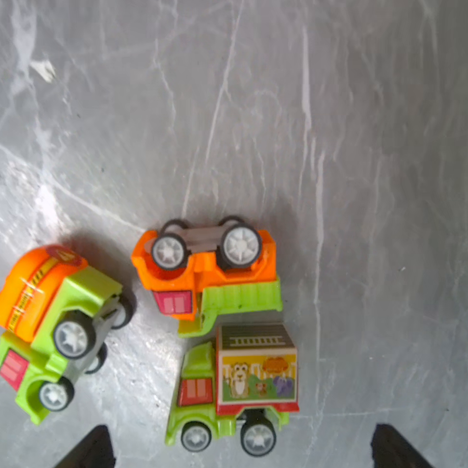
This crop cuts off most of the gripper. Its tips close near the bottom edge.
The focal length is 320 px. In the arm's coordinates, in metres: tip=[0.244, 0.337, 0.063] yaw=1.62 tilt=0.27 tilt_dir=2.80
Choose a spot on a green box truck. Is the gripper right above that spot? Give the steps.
Green box truck: pixel (230, 392)
Going straight down, the gripper lands at: (239, 396)
Error right in the picture ~ -0.003 m
Error up in the picture ~ 0.001 m
Picture right, in the arm's axes = (cos(yaw), sin(yaw)) = (cos(1.62), sin(1.62)) = (-0.049, 0.999)
Picture up, in the arm's axes = (-sin(yaw), cos(yaw)) = (-0.999, -0.049)
Move = error right * picture right + error up * picture up = -0.003 * (-0.049, 0.999) + 0.001 * (-0.999, -0.049) = (-0.001, -0.003) m
Goal = tip + move = (0.244, 0.337) + (-0.001, -0.003) = (0.243, 0.334) m
Length of the move = sqrt((-0.001)**2 + (-0.003)**2) = 0.003 m
Lined up (within 0.02 m)? 0.003 < 0.02, so yes
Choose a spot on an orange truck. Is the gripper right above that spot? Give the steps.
Orange truck: pixel (206, 271)
Going straight down, the gripper lands at: (239, 396)
Error right in the picture ~ -0.011 m
Error up in the picture ~ 0.043 m
Picture right, in the arm's axes = (cos(yaw), sin(yaw)) = (cos(1.62), sin(1.62)) = (-0.049, 0.999)
Picture up, in the arm's axes = (-sin(yaw), cos(yaw)) = (-0.999, -0.049)
Move = error right * picture right + error up * picture up = -0.011 * (-0.049, 0.999) + 0.043 * (-0.999, -0.049) = (-0.042, -0.013) m
Goal = tip + move = (0.244, 0.337) + (-0.042, -0.013) = (0.202, 0.324) m
Length of the move = sqrt((-0.042)**2 + (-0.013)**2) = 0.044 m
Lined up (within 0.02 m)? 0.044 >= 0.02, so no
